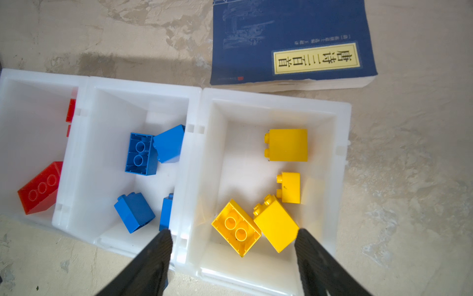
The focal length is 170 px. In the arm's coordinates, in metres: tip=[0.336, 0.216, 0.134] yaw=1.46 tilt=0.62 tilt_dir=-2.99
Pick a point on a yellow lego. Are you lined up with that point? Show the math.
Yellow lego: pixel (234, 223)
Going straight down, the gripper lands at: (248, 201)
Gap right in the picture ≈ -0.015 m
Gap up in the picture ≈ -0.020 m
Picture right, in the arm's axes = (cos(yaw), sin(yaw)) = (cos(1.46), sin(1.46)) = (0.111, 0.994)
Picture up, in the arm's axes = (-sin(yaw), cos(yaw)) = (-0.994, 0.111)
Move = gap right × picture right + gap up × picture up = -0.015 × (0.111, 0.994) + (-0.020) × (-0.994, 0.111) = (0.018, -0.017) m
Goal = tip + move = (0.336, 0.216) + (0.018, -0.017) = (0.354, 0.199) m
Length of the move = √(0.018² + (-0.017)²) = 0.025 m
Lined up (within 0.02 m)? 0.025 ≥ 0.02, so no
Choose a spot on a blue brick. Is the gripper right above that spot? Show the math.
Blue brick: pixel (168, 141)
Going straight down, the gripper lands at: (248, 201)
Gap right in the picture ≈ -0.092 m
Gap up in the picture ≈ 0.068 m
Picture right, in the arm's axes = (cos(yaw), sin(yaw)) = (cos(1.46), sin(1.46)) = (0.111, 0.994)
Picture up, in the arm's axes = (-sin(yaw), cos(yaw)) = (-0.994, 0.111)
Move = gap right × picture right + gap up × picture up = -0.092 × (0.111, 0.994) + 0.068 × (-0.994, 0.111) = (-0.078, -0.084) m
Goal = tip + move = (0.336, 0.216) + (-0.078, -0.084) = (0.258, 0.132) m
Length of the move = √((-0.078)² + (-0.084)²) = 0.115 m
Lined up (within 0.02 m)? 0.115 ≥ 0.02, so no
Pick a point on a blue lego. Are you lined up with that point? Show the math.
Blue lego: pixel (132, 207)
Going straight down, the gripper lands at: (248, 201)
Gap right in the picture ≈ -0.140 m
Gap up in the picture ≈ -0.006 m
Picture right, in the arm's axes = (cos(yaw), sin(yaw)) = (cos(1.46), sin(1.46)) = (0.111, 0.994)
Picture up, in the arm's axes = (-sin(yaw), cos(yaw)) = (-0.994, 0.111)
Move = gap right × picture right + gap up × picture up = -0.140 × (0.111, 0.994) + (-0.006) × (-0.994, 0.111) = (-0.010, -0.140) m
Goal = tip + move = (0.336, 0.216) + (-0.010, -0.140) = (0.326, 0.076) m
Length of the move = √((-0.010)² + (-0.140)²) = 0.140 m
Lined up (within 0.02 m)? 0.140 ≥ 0.02, so no
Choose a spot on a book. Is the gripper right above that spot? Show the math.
Book: pixel (286, 44)
Going straight down, the gripper lands at: (248, 201)
Gap right in the picture ≈ 0.051 m
Gap up in the picture ≈ 0.179 m
Picture right, in the arm's axes = (cos(yaw), sin(yaw)) = (cos(1.46), sin(1.46)) = (0.111, 0.994)
Picture up, in the arm's axes = (-sin(yaw), cos(yaw)) = (-0.994, 0.111)
Move = gap right × picture right + gap up × picture up = 0.051 × (0.111, 0.994) + 0.179 × (-0.994, 0.111) = (-0.172, 0.071) m
Goal = tip + move = (0.336, 0.216) + (-0.172, 0.071) = (0.164, 0.287) m
Length of the move = √((-0.172)² + 0.071²) = 0.186 m
Lined up (within 0.02 m)? 0.186 ≥ 0.02, so no
